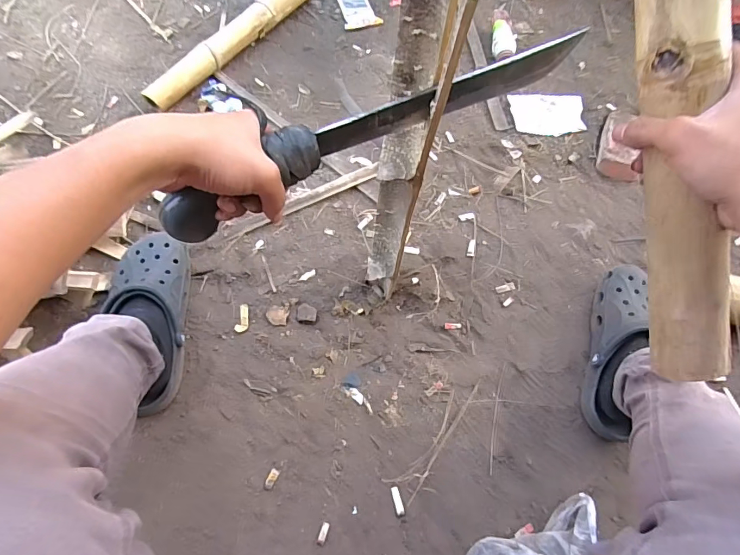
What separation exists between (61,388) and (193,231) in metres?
0.148

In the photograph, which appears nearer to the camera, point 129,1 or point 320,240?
point 320,240

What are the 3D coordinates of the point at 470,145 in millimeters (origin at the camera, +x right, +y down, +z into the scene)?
(208, -273, 890)

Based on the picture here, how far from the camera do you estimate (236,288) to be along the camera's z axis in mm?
716

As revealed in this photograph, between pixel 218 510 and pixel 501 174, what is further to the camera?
pixel 501 174

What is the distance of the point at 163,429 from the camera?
0.588 metres

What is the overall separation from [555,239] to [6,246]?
0.765 meters

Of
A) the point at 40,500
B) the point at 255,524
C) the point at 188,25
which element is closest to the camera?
the point at 40,500

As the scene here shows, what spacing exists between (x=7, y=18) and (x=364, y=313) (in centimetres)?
106.8

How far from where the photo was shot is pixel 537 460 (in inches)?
24.03

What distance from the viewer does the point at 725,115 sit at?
282mm

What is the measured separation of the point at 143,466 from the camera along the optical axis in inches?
22.11

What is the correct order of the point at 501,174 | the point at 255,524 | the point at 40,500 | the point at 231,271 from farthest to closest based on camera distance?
the point at 501,174 → the point at 231,271 → the point at 255,524 → the point at 40,500

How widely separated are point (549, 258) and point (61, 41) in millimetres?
1132

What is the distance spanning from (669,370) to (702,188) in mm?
158

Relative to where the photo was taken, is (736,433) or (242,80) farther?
(242,80)

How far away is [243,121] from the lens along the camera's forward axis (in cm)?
31.0

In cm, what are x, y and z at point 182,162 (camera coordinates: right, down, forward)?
(-11.9, -7.3, 27.3)

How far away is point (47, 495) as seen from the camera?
0.714 ft

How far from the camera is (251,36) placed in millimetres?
957

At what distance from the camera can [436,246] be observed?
764 millimetres

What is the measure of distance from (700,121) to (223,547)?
0.636 metres

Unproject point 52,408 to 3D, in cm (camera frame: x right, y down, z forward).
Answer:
(-20.7, 8.5, 28.2)
